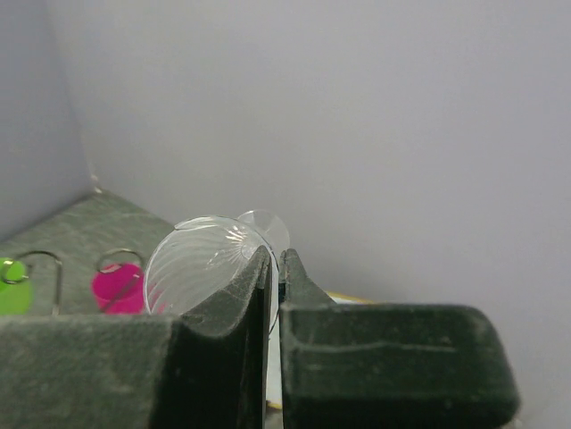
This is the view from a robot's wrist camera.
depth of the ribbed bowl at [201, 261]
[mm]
163

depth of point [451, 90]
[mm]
464

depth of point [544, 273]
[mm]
519

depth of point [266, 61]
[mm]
576

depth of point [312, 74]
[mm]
550

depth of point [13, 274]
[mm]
571

